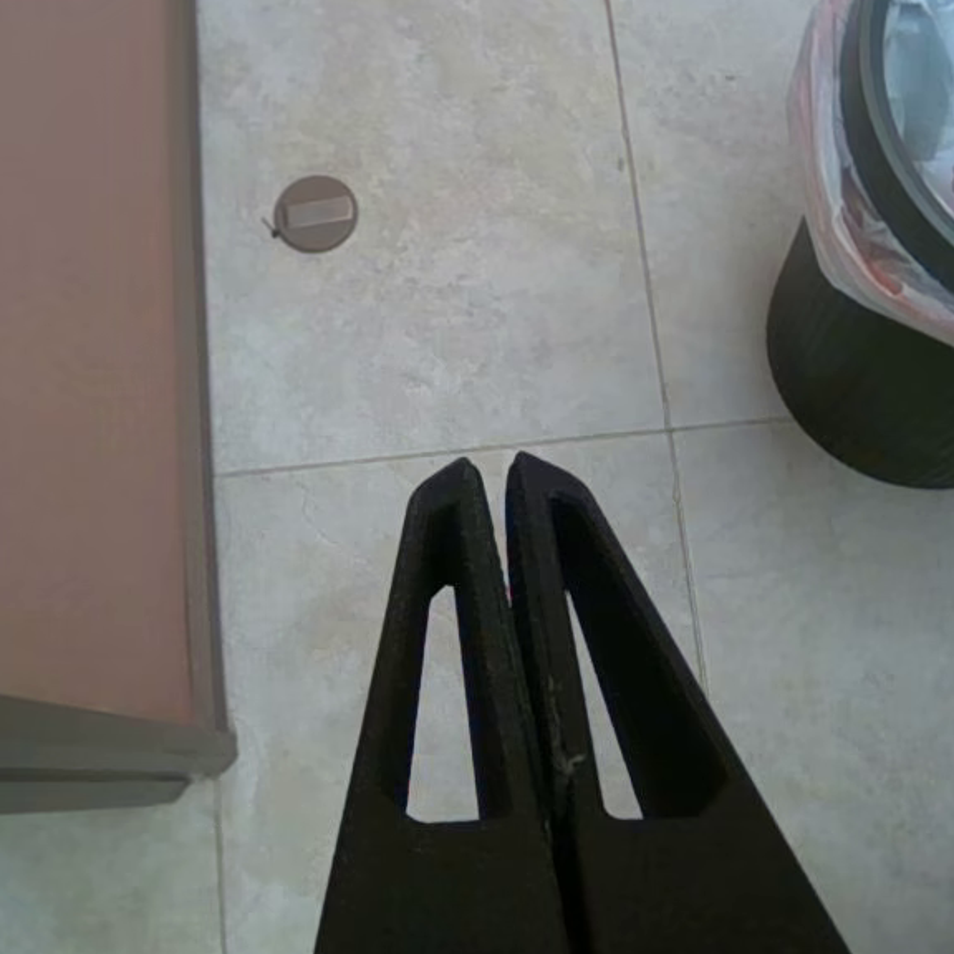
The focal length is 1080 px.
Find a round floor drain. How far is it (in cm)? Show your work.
Location: (315, 207)
Endpoints: (275, 214), (356, 214)
Apparent size = 356 − 275 = 81 px
Physical size ≈ 5.8 cm
Depth = focal length × physical size / apparent size = 1080 × 5.8 / 81 = 77.3 cm
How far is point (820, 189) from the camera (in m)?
0.460
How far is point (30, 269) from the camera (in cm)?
46.2
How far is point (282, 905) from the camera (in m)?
0.669
